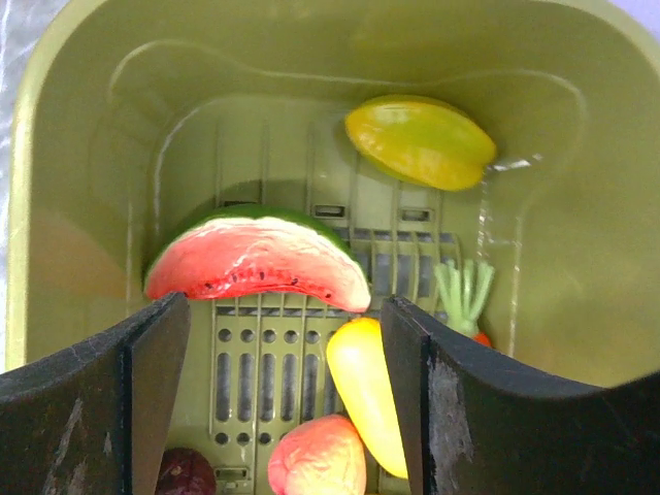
Q: Which way to the bin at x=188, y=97 from the tool tip, left or right?
A: left
Q: how much left or right till im lined up with the watermelon slice
A: left 0.023 m
Q: By how much should the gripper move forward to bring its tips level with the bin?
A: 0.170 m
